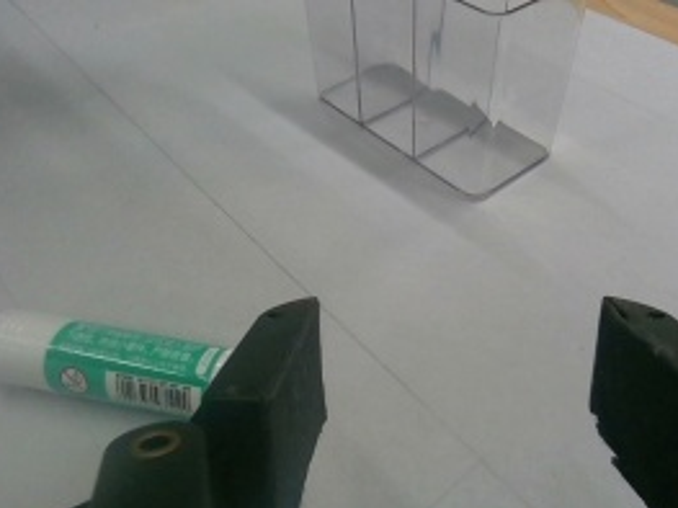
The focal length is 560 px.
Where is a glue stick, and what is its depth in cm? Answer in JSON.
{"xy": [50, 354], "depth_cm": 17.7}
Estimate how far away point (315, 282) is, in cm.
22.9
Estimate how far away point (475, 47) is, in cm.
20.7
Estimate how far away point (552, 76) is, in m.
0.239
